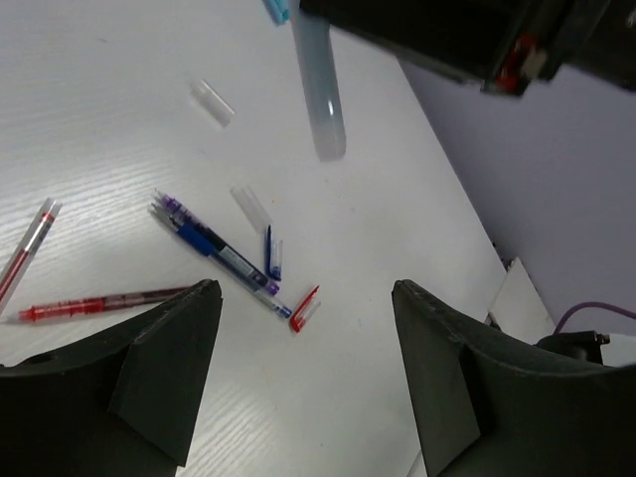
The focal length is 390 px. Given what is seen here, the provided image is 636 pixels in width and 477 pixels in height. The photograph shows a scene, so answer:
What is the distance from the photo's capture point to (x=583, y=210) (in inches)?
24.13

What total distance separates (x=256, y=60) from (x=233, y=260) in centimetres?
22.6

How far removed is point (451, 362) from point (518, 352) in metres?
0.015

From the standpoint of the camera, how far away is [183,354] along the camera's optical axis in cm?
11.3

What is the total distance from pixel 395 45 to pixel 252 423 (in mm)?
256

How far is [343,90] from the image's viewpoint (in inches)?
19.37

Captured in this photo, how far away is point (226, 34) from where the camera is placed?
38.1 centimetres

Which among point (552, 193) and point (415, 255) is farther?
point (552, 193)

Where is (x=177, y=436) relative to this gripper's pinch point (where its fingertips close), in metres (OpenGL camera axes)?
(-0.034, -0.038, 0.042)

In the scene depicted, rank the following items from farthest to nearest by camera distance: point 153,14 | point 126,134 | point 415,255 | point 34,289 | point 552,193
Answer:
1. point 552,193
2. point 415,255
3. point 153,14
4. point 126,134
5. point 34,289

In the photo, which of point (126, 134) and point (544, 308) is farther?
point (544, 308)

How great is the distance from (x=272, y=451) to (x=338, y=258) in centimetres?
18.3

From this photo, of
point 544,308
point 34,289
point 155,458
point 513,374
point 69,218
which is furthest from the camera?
point 544,308

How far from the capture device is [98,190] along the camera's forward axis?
0.256m

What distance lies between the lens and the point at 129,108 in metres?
0.289

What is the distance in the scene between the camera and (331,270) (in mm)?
380

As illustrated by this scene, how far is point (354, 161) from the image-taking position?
46.1 centimetres

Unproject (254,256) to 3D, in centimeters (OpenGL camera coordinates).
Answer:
(-5.5, -1.1, -32.5)

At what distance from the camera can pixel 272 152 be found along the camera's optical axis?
0.376 meters

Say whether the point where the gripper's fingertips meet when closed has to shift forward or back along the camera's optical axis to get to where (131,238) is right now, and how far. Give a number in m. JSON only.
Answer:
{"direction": "forward", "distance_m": 0.112}

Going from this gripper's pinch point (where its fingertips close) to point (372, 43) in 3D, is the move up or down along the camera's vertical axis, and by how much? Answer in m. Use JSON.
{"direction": "up", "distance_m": 0.096}

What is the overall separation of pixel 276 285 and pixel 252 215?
0.213ft

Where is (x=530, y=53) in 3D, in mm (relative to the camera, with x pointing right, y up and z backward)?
(75, 68, -138)

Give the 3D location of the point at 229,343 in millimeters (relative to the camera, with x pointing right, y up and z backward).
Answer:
(-68, -73, -286)

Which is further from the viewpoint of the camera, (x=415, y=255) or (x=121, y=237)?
(x=415, y=255)

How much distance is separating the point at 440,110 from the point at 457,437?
67.9 centimetres

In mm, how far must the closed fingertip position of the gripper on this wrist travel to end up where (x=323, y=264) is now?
227
